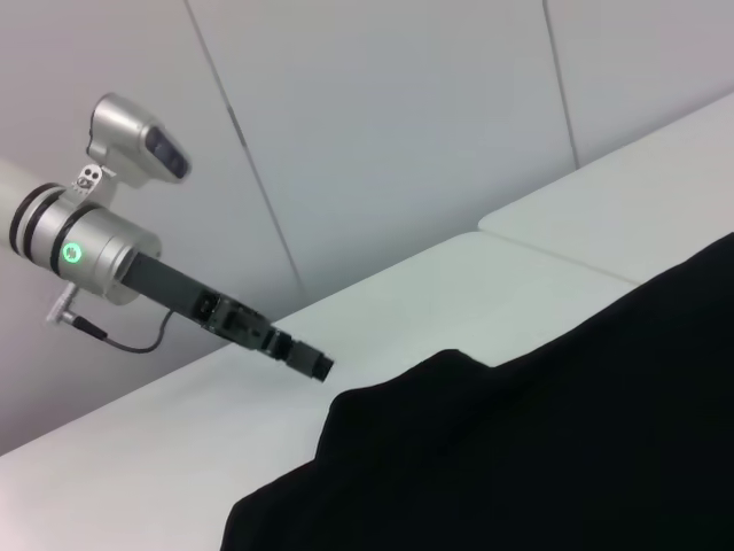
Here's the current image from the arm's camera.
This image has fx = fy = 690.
How far from pixel (205, 333) is pixel (663, 243)?
[A] 0.288 m
[B] 1.420 m
[C] 0.490 m
[D] 0.834 m
C
How far from pixel (242, 55) is pixel (545, 440)?
[A] 0.284 m
[B] 0.499 m
B
How far from pixel (123, 200) is pixel (569, 535)?
[A] 0.291 m
[B] 0.554 m
B
What depth does the camera see pixel (412, 126) at?
[A] 0.807 m
[B] 0.416 m
A
Could you estimate how far pixel (123, 200) is from the camera?
[A] 0.729 m
[B] 1.050 m
A
From this vantage point, how far off is pixel (205, 333)?
[A] 0.793 m
[B] 1.266 m
A
